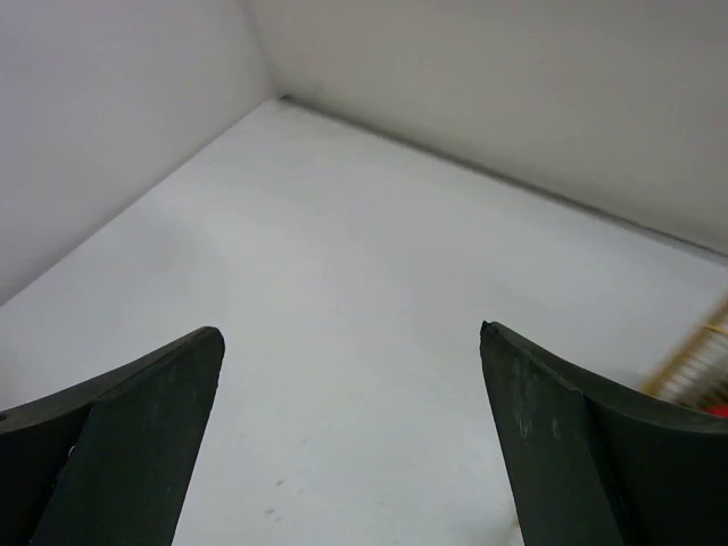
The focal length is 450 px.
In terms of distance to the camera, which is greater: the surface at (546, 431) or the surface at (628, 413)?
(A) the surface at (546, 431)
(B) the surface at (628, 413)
(A) the surface at (546, 431)
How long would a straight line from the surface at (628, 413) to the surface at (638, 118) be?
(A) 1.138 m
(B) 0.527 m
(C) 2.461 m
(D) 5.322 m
(B) 0.527 m
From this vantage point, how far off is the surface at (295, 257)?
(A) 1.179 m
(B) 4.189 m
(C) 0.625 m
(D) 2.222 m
(C) 0.625 m
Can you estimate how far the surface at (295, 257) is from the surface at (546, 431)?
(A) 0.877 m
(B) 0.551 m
(B) 0.551 m
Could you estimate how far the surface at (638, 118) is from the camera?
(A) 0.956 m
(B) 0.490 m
(B) 0.490 m
